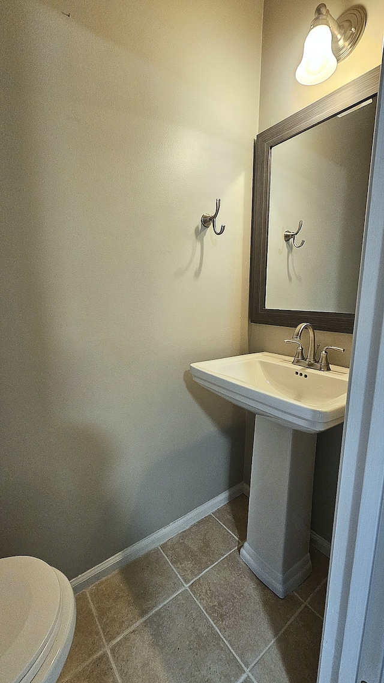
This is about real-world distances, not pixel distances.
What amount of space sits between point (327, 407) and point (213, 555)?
3.25 ft

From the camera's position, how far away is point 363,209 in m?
1.03

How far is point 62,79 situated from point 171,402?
1.19 metres

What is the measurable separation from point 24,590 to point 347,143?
1.73 metres

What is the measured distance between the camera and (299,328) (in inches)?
43.8

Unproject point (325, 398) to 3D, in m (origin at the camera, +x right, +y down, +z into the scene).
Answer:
(0.49, 0.21, 1.01)

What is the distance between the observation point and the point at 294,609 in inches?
41.1

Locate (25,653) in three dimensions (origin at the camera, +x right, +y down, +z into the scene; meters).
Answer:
(-0.31, 0.59, 0.52)

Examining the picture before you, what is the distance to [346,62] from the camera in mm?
1004

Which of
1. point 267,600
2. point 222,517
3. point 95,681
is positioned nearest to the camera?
point 95,681

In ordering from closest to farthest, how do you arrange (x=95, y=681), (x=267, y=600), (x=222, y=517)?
1. (x=95, y=681)
2. (x=267, y=600)
3. (x=222, y=517)

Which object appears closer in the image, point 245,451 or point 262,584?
point 262,584

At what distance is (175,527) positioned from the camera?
1351 mm

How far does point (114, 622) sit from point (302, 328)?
1302 mm

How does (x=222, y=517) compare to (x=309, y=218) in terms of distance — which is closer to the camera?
(x=309, y=218)

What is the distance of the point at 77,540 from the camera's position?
1.06m

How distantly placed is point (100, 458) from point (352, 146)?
1.55 meters

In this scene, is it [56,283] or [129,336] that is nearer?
[56,283]

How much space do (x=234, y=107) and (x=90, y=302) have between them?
3.63 feet

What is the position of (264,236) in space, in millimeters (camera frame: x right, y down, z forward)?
(361, -516, 1354)

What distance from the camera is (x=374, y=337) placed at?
47cm

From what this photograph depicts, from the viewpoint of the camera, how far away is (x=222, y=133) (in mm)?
1217

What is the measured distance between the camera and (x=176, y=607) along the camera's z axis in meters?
1.04
